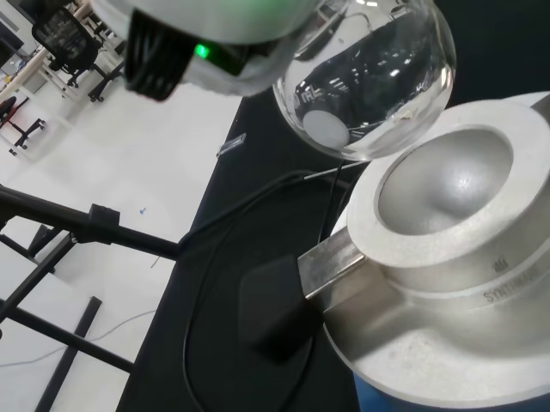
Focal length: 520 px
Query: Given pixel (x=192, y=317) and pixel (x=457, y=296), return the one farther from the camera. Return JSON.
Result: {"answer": "pixel (x=192, y=317)"}
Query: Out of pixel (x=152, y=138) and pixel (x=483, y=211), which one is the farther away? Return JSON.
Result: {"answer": "pixel (x=152, y=138)"}
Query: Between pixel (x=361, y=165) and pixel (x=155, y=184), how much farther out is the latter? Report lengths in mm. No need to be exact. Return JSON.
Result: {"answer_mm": 2277}
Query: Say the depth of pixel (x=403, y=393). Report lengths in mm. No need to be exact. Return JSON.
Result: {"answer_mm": 172}
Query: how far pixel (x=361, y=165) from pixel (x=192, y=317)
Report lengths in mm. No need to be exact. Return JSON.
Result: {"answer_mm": 195}
